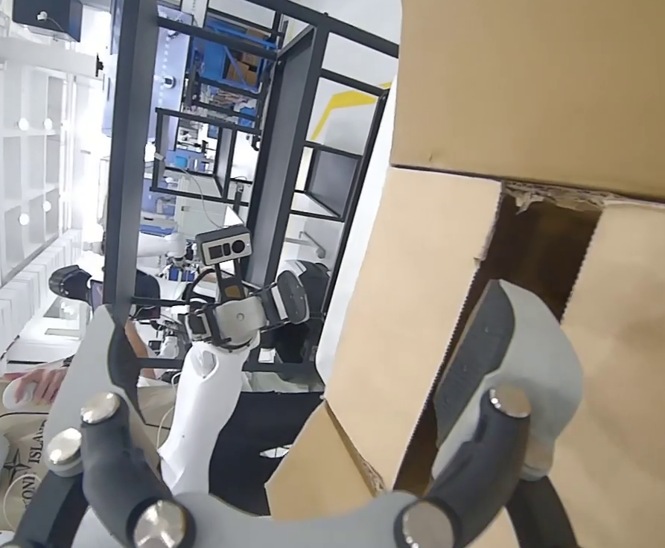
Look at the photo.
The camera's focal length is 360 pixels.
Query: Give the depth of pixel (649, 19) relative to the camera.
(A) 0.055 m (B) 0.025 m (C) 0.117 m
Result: C
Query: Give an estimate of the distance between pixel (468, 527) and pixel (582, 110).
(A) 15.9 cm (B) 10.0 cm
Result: A
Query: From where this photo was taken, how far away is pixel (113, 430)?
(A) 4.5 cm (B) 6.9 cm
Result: B
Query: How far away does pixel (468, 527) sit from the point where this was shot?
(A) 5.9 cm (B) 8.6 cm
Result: A
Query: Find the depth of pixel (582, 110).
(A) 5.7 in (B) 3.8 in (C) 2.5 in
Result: A
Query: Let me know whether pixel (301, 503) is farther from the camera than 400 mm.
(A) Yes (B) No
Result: B
